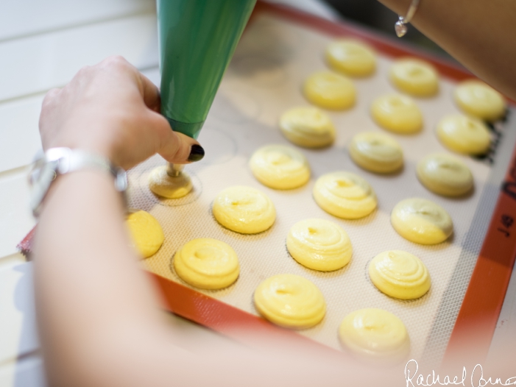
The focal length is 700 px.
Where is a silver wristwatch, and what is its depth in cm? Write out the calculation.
Pixel: (65, 166)
Endpoints: (28, 178), (121, 168)
Size in the image = sqrt((121 - 28)^2 + (178 - 168)^2) = 94 px
True size ≈ 6.0 cm
Distance = focal length * true size / size in the image = 700 * 6.0 / 94 = 44.7 cm
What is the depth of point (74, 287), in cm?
39.7
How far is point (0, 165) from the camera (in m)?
0.622
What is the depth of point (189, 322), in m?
0.550
